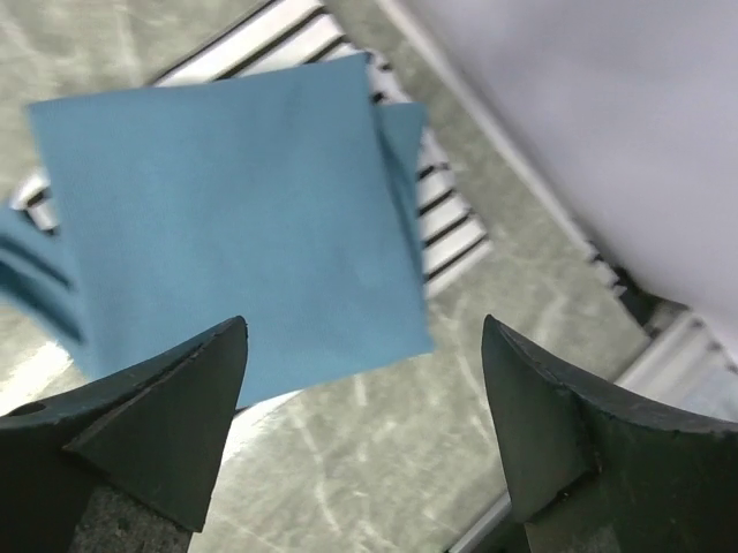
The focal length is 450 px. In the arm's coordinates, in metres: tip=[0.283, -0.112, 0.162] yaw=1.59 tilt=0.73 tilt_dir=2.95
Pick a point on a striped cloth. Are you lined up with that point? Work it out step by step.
Striped cloth: at (285, 33)
Going straight down, the gripper lands at: (334, 273)
Error right in the picture ~ -0.024 m
Error up in the picture ~ 0.138 m
Picture right, in the arm's axes = (cos(yaw), sin(yaw)) = (cos(1.59), sin(1.59)) = (-0.019, 1.000)
Picture up, in the arm's axes = (-sin(yaw), cos(yaw)) = (-1.000, -0.019)
Move = error right * picture right + error up * picture up = -0.024 * (-0.019, 1.000) + 0.138 * (-1.000, -0.019) = (-0.138, -0.027) m
Goal = tip + move = (0.283, -0.112) + (-0.138, -0.027) = (0.145, -0.139) m
Length of the move = sqrt((-0.138)**2 + (-0.027)**2) = 0.141 m
Lined up (within 0.02 m)? 0.141 >= 0.02, so no
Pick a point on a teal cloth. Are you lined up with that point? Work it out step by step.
Teal cloth: at (255, 196)
Going straight down, the gripper lands at: (334, 273)
Error right in the picture ~ -0.043 m
Error up in the picture ~ 0.045 m
Picture right, in the arm's axes = (cos(yaw), sin(yaw)) = (cos(1.59), sin(1.59)) = (-0.019, 1.000)
Picture up, in the arm's axes = (-sin(yaw), cos(yaw)) = (-1.000, -0.019)
Move = error right * picture right + error up * picture up = -0.043 * (-0.019, 1.000) + 0.045 * (-1.000, -0.019) = (-0.044, -0.044) m
Goal = tip + move = (0.283, -0.112) + (-0.044, -0.044) = (0.239, -0.156) m
Length of the move = sqrt((-0.044)**2 + (-0.044)**2) = 0.062 m
Lined up (within 0.02 m)? 0.062 >= 0.02, so no
